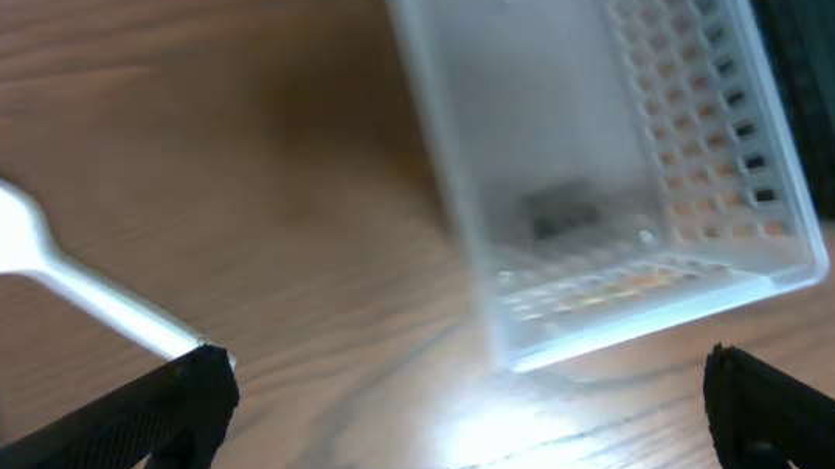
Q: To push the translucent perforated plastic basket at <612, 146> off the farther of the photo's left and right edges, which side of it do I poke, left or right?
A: right
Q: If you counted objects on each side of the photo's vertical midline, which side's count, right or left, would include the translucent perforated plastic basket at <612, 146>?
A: right
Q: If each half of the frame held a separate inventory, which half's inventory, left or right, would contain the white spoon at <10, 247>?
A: left
